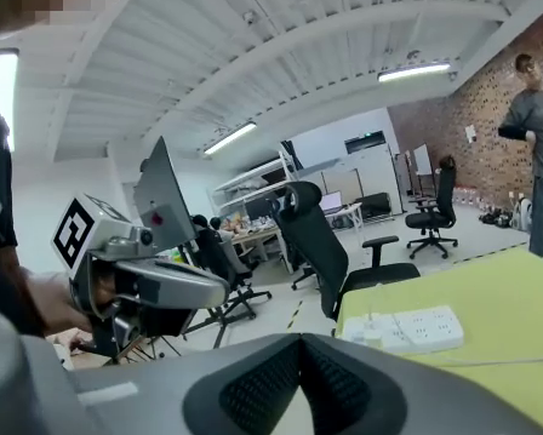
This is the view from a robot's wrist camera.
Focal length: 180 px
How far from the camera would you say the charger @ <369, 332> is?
Roughly 0.27 metres
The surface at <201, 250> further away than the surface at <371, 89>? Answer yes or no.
No
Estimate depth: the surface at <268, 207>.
Roughly 3.45 metres
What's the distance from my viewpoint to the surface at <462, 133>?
Roughly 2.40 metres
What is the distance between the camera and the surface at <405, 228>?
Roughly 2.77 metres
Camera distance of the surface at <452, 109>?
Roughly 2.47 metres
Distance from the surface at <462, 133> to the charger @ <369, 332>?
Roughly 4.65 metres
